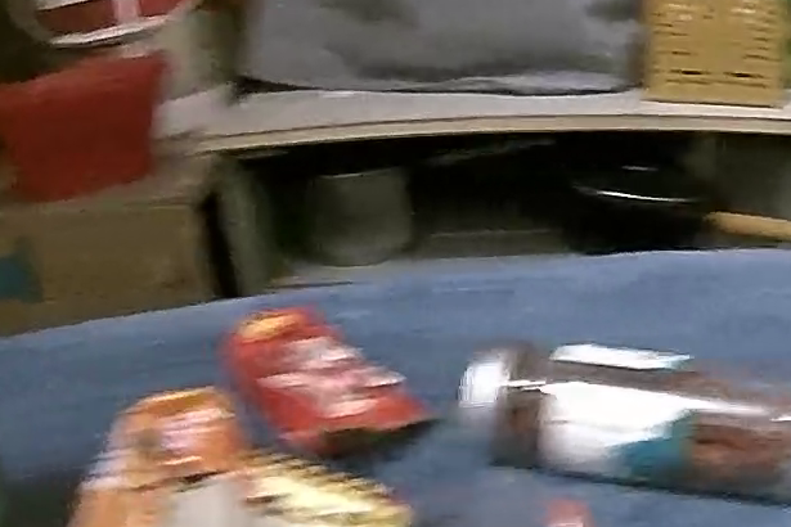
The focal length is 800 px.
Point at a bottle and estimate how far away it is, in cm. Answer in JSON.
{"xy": [598, 411], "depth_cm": 33.2}
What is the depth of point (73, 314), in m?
0.74
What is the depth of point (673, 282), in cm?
50.1
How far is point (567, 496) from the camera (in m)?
0.35
